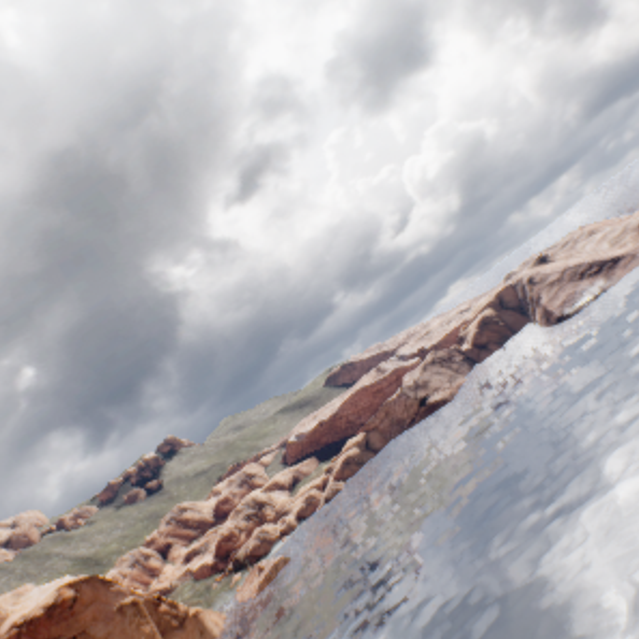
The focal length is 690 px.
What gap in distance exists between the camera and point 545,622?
4546cm

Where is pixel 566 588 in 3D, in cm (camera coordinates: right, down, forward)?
(1642, 1790, 4735)

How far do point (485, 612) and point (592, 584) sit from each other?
9.68 metres

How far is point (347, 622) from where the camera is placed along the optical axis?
69829 mm

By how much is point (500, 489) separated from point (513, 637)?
27870 mm

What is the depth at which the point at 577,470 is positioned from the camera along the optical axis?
63.9 meters

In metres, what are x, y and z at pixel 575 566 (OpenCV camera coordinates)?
(17.62, 17.06, 49.05)

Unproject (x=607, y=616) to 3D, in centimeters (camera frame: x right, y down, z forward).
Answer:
(1673, 1727, 4152)

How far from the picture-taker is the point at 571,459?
67.3 metres

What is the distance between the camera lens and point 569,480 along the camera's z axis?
63.1 metres

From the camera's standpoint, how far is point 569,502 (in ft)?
194

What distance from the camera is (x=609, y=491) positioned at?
55527 mm

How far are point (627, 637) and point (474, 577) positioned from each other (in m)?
20.9

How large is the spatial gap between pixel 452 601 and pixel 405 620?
548 cm

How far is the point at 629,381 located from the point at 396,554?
31.5 meters

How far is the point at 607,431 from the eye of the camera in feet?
221

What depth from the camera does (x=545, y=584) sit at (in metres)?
49.8
